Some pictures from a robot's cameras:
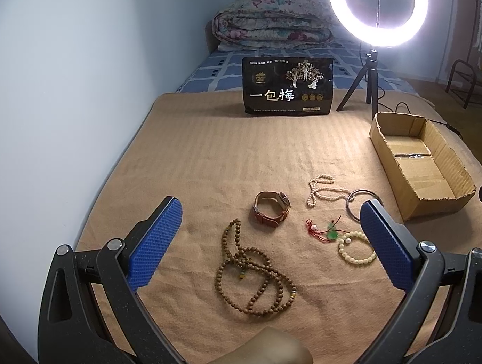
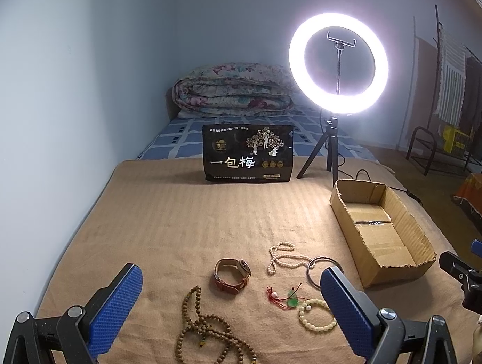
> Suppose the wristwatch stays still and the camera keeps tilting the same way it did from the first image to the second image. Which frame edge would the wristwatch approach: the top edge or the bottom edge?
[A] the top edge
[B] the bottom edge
[B]
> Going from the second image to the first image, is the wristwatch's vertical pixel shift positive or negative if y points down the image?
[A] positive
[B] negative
[B]
